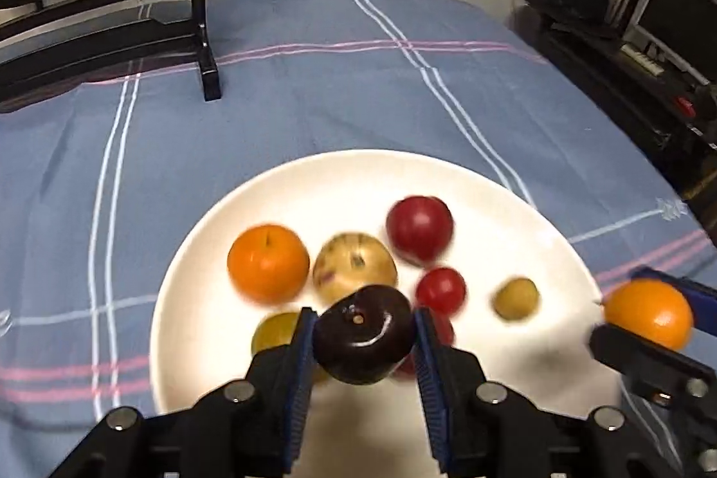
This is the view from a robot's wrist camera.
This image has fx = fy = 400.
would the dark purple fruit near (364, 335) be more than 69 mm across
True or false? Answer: False.
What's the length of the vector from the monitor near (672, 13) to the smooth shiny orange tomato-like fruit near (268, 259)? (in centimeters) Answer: 151.2 cm.
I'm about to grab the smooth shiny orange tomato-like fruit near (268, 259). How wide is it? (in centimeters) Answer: 4.3 cm.
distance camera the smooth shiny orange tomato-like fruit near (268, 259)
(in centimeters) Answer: 19.7 cm.
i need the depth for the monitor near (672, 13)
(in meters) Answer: 0.911 m.
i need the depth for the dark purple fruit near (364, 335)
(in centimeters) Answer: 10.5 cm.
